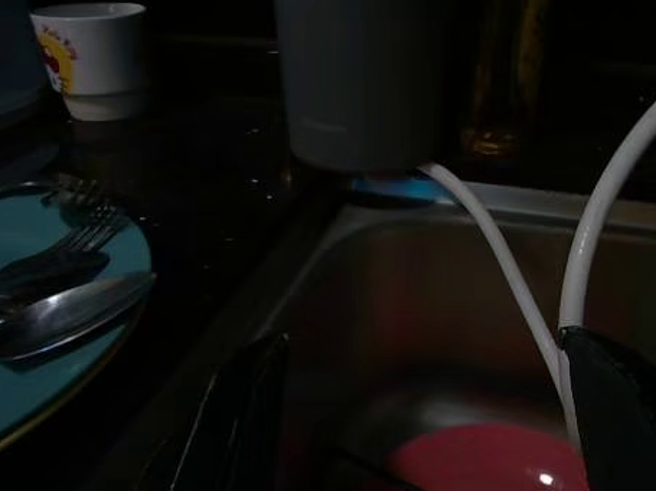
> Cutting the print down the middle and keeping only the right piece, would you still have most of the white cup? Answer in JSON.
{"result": "no"}
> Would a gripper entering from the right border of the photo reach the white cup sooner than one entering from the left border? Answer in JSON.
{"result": "no"}
